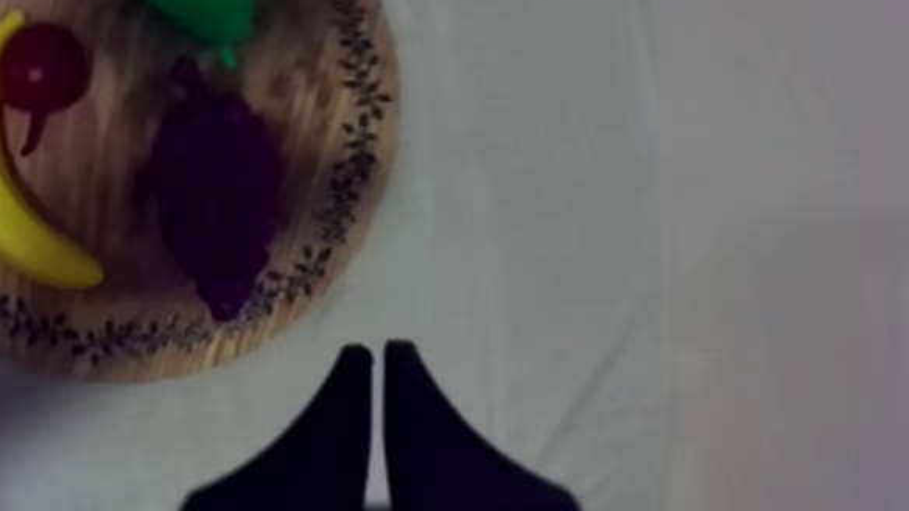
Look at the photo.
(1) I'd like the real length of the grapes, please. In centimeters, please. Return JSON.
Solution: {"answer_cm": 8.9}
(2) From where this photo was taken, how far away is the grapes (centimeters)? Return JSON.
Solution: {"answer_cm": 27.1}
